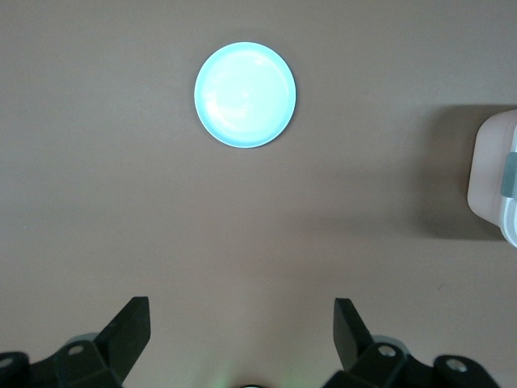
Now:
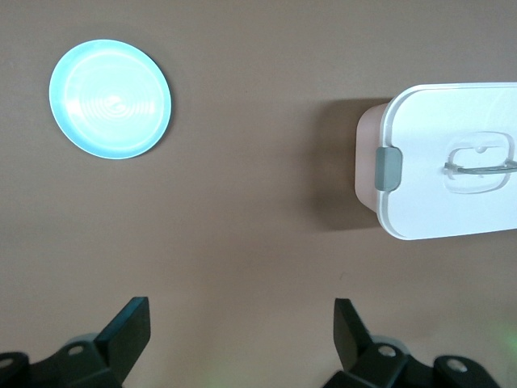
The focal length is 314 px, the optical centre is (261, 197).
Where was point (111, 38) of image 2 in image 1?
[252, 41]
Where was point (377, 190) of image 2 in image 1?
[503, 197]
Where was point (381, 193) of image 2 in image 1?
[508, 200]
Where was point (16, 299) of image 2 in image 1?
[143, 261]
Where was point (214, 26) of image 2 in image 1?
[342, 30]
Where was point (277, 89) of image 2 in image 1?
[396, 91]
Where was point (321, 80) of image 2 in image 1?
[443, 84]
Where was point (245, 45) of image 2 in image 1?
[370, 49]
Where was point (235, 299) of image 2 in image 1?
[328, 293]
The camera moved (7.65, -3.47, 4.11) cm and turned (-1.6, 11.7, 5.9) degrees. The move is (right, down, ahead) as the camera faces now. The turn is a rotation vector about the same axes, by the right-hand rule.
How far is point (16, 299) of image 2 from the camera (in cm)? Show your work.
In image 1: (143, 261)
Lens distortion: small
With the camera's turn undone = (143, 261) rotated by (1.6, -11.7, -5.9) degrees = (72, 275)
Parallax in x = 72 - 16 = 56 px
Pixels from centre = 72 - 261 = -189 px
Depth = (focal length * move right - pixels from centre * move ahead) / parallax = (314 * 7.65 - (-189) * 4.11) / 56 = (2402.1 - (-776.79)) / 56 = 3178.89 / 56 = 56.8 cm
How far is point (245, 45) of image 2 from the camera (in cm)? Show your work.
In image 1: (370, 49)
Lens distortion: small
With the camera's turn undone = (370, 49) rotated by (1.6, -11.7, -5.9) degrees = (288, 38)
Parallax in x = 288 - 245 = 43 px
Pixels from centre = 288 - 261 = 27 px
Depth = (focal length * move right - pixels from centre * move ahead) / parallax = (314 * 7.65 - 27 * 4.11) / 43 = (2402.1 - 110.97) / 43 = 2291.13 / 43 = 53.3 cm
